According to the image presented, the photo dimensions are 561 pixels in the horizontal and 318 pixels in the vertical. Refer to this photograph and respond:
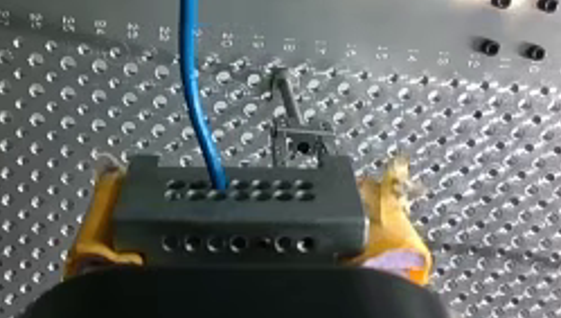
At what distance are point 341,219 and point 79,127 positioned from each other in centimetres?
35.8

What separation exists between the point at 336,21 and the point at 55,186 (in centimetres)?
22.0

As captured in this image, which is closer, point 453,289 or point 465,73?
point 465,73

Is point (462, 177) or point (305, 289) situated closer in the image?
point (305, 289)

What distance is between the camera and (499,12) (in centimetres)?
43.6

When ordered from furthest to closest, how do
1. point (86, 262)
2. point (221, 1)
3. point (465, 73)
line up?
point (465, 73) → point (221, 1) → point (86, 262)

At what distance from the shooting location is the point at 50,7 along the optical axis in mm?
412

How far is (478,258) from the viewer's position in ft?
1.650

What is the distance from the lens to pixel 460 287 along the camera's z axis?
1.679ft

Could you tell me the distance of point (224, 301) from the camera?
0.270ft

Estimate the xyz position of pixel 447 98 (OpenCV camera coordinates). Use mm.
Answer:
(110, -40, 455)

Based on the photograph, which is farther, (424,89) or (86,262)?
(424,89)

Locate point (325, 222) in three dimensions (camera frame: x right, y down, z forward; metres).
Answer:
(0.008, 0.011, 0.115)

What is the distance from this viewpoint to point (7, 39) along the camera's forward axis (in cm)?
41.7

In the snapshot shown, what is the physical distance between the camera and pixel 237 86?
1.445 feet

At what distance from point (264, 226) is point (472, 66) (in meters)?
0.364

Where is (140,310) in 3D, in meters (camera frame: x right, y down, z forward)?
(-0.017, 0.018, 0.080)

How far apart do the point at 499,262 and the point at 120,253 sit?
437mm

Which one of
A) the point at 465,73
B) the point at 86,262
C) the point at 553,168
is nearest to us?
the point at 86,262

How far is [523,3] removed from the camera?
434 mm

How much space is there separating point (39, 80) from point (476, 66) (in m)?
0.284

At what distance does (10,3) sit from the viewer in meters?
0.408

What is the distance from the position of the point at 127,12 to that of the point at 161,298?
361 mm
